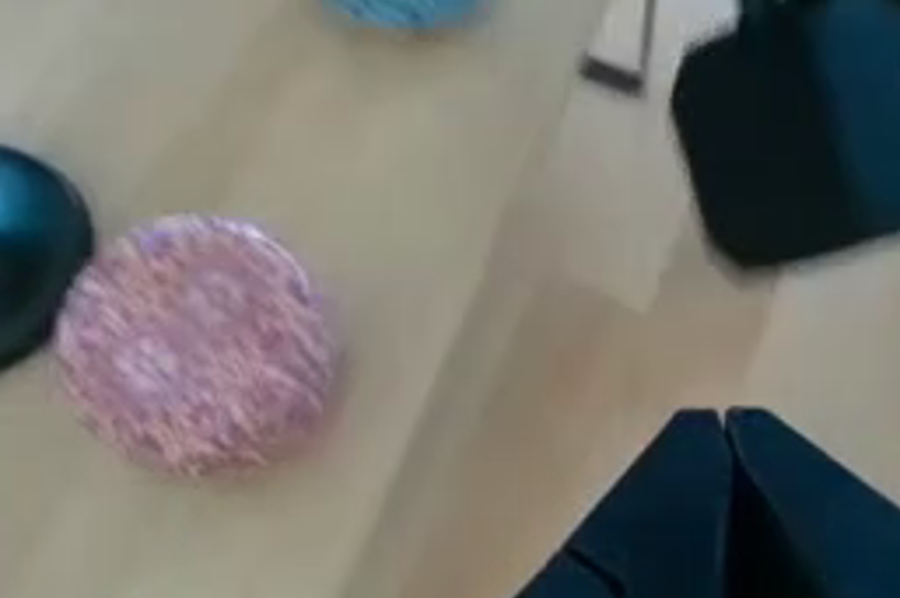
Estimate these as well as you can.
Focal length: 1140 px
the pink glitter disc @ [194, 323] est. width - 60mm.
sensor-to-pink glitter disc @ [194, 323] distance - 270mm.
